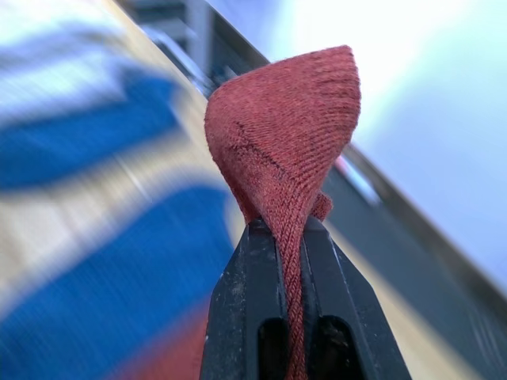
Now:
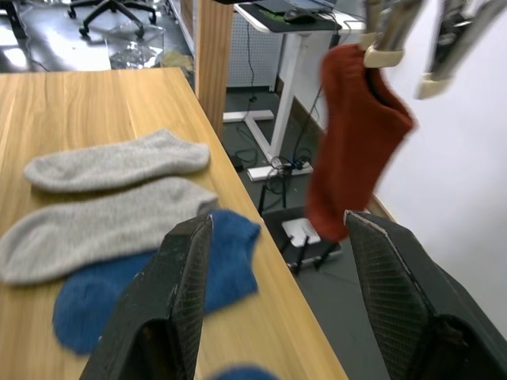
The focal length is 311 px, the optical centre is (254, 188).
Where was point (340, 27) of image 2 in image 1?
out of view
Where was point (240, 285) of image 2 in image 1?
[169, 126]
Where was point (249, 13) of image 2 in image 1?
out of view
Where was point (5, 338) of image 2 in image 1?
out of view
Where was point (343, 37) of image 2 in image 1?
out of view
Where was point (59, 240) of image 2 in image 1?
out of view
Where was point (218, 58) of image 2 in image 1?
out of view
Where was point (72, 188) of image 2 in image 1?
out of view
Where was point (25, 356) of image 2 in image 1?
out of view
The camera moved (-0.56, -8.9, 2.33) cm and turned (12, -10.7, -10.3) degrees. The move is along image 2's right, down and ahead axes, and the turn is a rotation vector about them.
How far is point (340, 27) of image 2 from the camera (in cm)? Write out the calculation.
In image 1: out of view, so can't triangulate
Estimated depth ≈ 100.3 cm
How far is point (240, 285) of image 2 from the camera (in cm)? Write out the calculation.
In image 1: (169, 126)
Lens distortion: small
Without the rotation = (169, 126) rotated by (-12, 10.7, 10.3) degrees = (236, 184)
Shift in y = 184 - 285 = -101 px
Pixels from centre = 184 - 188 = -4 px
Depth = (focal length · move down - pixels from centre · move ahead) / shift = (311 · (-8.9) - (-4) · 2.33) / (-101) = (-2767.9 - (-9.32)) / (-101) = -2758.58 / (-101) = 27.3 cm
